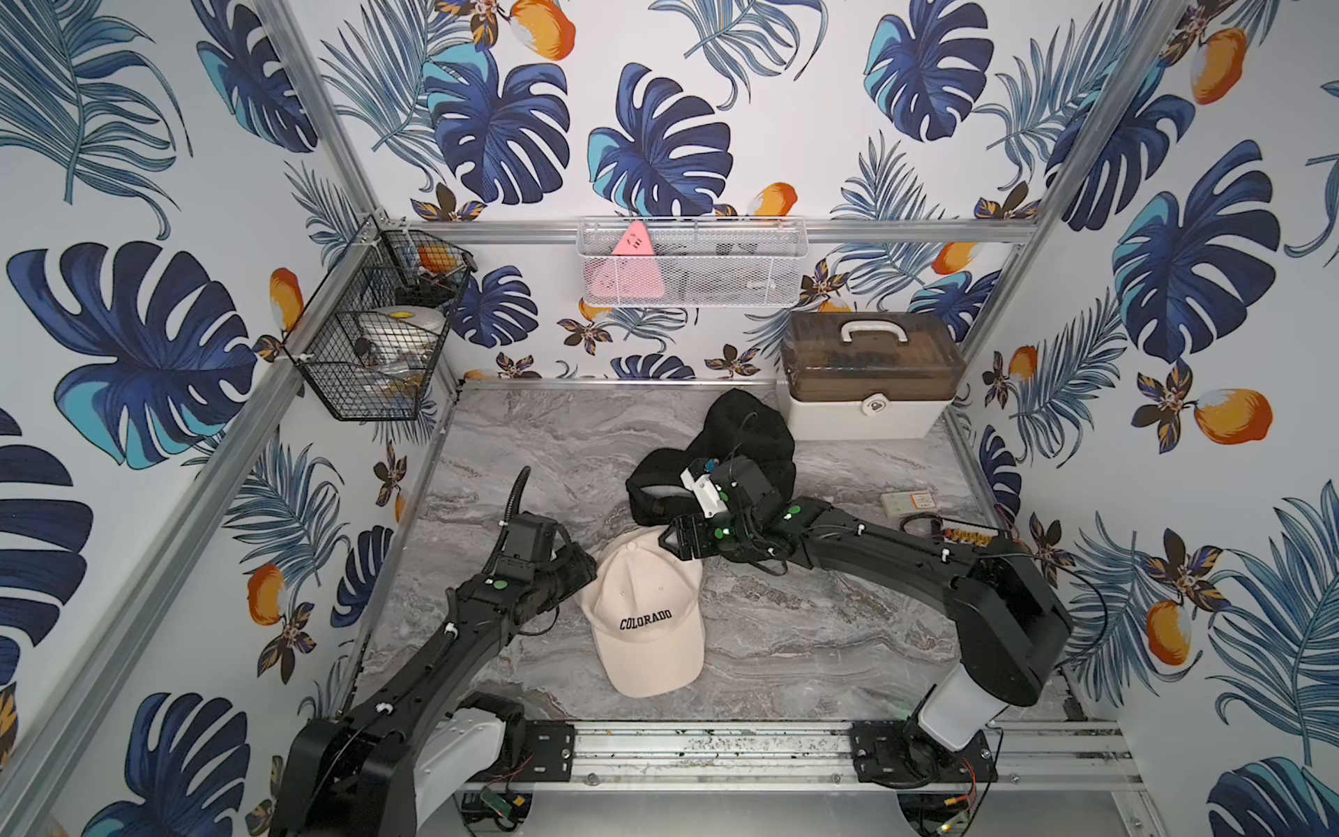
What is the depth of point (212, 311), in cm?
61.8
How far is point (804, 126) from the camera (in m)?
0.824
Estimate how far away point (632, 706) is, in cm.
80.3
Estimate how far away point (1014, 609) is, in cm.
49.9
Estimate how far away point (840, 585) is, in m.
0.927
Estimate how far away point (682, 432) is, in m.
1.151
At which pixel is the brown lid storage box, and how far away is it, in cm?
(865, 375), 102.2 cm
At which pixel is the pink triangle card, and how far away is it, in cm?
(632, 267), 93.7 cm
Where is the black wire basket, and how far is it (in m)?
(369, 350), 0.858 m
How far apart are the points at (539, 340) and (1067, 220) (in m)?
1.037
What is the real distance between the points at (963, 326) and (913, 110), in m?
0.500
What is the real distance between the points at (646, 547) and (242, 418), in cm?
55.8
